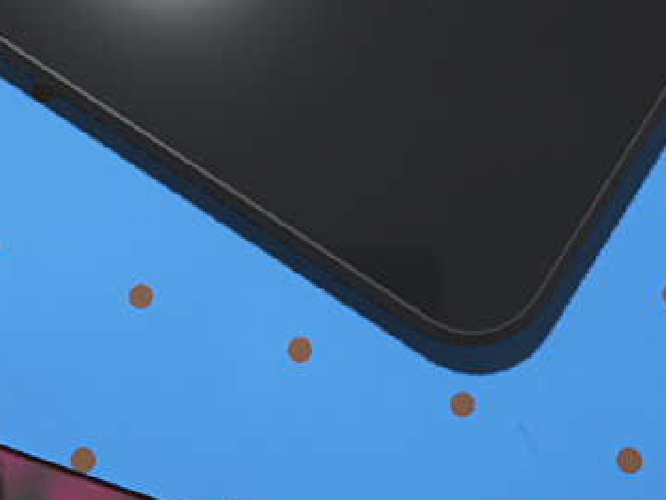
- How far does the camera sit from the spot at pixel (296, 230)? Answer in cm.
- The depth is 11.7 cm.
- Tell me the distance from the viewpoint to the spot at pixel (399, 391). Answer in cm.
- It's 12.4 cm away.
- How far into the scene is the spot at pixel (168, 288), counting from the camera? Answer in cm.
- That's 12.5 cm.
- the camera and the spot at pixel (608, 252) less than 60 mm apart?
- no
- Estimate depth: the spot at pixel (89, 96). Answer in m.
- Close to 0.119 m.
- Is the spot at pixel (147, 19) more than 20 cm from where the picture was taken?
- no
